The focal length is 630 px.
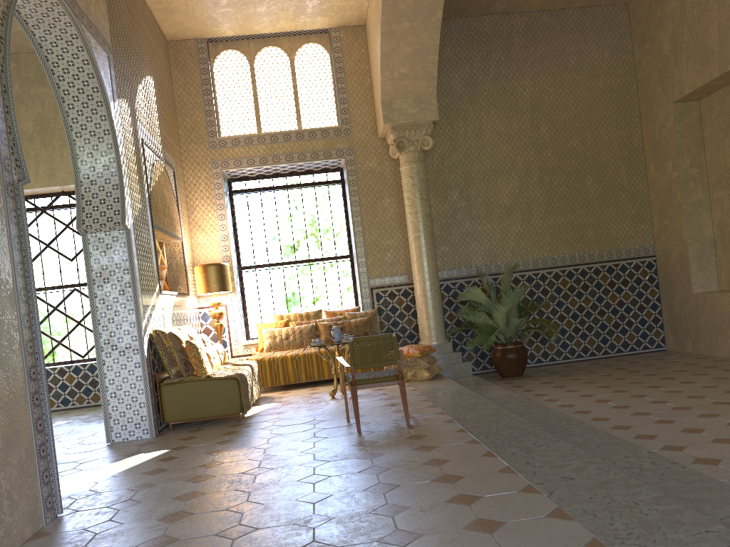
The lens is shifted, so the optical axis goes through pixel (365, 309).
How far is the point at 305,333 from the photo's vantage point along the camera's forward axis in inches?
540

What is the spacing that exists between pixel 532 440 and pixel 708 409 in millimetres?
3564

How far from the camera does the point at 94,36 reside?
8731mm

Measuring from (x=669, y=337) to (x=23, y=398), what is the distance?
1393 centimetres

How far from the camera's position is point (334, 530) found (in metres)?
4.66

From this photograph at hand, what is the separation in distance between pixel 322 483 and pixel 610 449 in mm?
3066

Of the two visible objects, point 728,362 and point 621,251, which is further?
point 621,251

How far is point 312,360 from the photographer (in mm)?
13152

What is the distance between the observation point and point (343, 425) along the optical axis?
860 cm

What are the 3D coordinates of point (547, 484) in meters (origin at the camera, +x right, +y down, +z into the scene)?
(1.49, 1.44, 5.15)

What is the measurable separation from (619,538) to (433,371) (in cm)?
843

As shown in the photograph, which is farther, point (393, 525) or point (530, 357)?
point (530, 357)

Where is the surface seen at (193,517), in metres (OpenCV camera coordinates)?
(-1.46, 1.77, 5.36)

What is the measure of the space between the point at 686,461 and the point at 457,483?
2744 mm

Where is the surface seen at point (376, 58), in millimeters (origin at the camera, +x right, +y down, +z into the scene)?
(235, -5333, 13415)

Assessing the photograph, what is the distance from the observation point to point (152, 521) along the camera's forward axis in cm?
538

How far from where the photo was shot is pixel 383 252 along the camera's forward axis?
14608 millimetres

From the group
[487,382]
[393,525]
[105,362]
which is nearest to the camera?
[393,525]

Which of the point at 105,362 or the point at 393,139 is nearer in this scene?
the point at 105,362

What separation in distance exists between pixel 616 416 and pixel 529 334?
19.9 feet

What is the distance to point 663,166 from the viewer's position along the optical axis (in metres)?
14.4

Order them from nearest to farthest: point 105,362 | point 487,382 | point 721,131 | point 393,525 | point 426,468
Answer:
1. point 393,525
2. point 426,468
3. point 105,362
4. point 487,382
5. point 721,131

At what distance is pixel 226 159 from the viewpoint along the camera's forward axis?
1431cm
